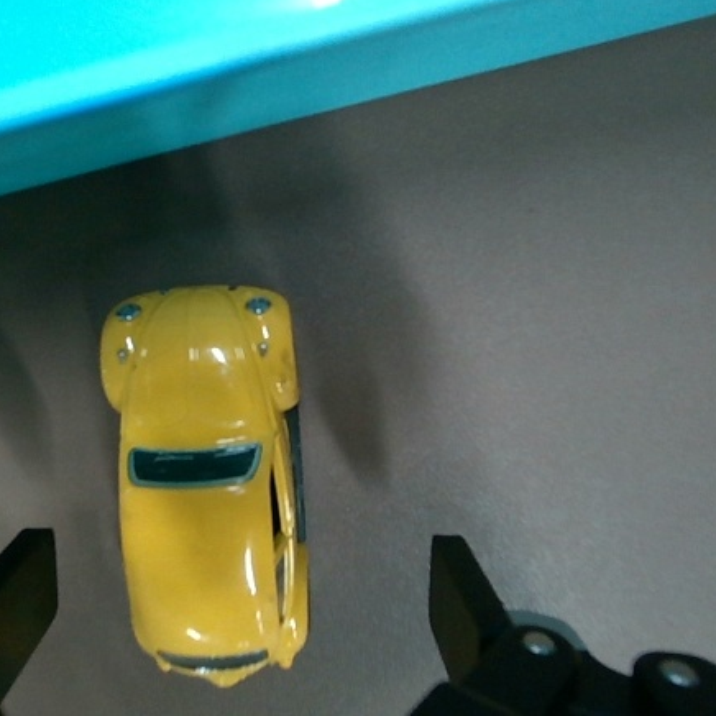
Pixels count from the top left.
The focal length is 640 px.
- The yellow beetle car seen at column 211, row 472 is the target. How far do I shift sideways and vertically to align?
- 0.2 inches left; 1.2 inches up
